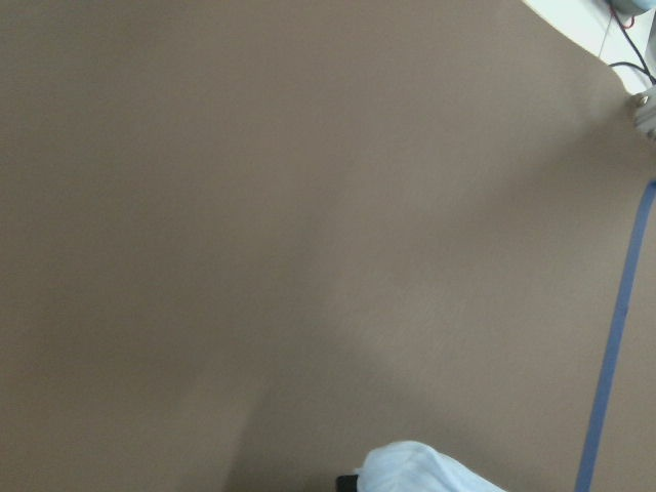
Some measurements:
What's the distance from my viewpoint to the point at (232,473) in cm? Just the number.
=> 19.1
how far away is the point at (261,16) from the camera in this shot
(Unit: cm) Just the number.
=> 26.1
please estimate depth for the point at (132,345)
(Unit: cm) Just the number.
=> 18.9
Hey, which is nearer the camera, the point at (74,121) or the point at (648,110)?
=> point at (74,121)
Compare the depth of the point at (321,118) and the point at (140,429). Which is farther?
=> point at (321,118)
How far is the point at (74,121) to the point at (132,345) in cm? Just the number.
=> 10.0
Roughly how far is the point at (140,429) from the point at (232,473) in the actual scene in cm? Just the number.
=> 4.0
